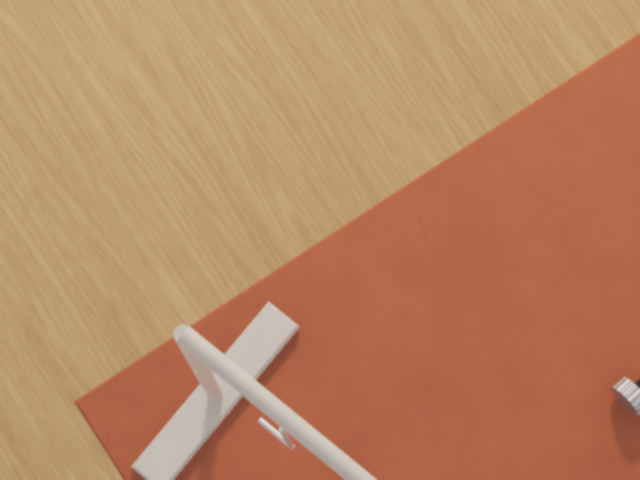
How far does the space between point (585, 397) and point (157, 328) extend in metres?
0.745

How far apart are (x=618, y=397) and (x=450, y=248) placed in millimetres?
169

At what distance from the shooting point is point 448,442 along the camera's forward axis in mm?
1252

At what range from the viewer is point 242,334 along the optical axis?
1256 mm

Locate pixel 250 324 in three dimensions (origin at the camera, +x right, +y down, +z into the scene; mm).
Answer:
(-52, 64, 1258)

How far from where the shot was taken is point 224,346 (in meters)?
1.265

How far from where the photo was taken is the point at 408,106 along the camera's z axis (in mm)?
1950

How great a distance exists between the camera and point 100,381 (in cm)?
188.5

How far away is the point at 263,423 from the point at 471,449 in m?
0.205

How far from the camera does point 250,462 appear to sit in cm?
124.8

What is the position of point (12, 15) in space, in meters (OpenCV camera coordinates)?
(-0.363, -0.265, 1.971)

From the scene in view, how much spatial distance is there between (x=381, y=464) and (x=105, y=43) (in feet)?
2.862

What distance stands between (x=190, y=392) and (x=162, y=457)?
5.4 cm

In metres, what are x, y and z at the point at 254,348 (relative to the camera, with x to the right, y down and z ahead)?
(-0.049, 0.081, 1.253)

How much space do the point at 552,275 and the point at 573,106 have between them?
0.445 feet

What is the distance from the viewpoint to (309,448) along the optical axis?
920 mm

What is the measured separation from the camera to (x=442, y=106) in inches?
76.80

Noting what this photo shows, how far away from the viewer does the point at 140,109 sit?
1948mm
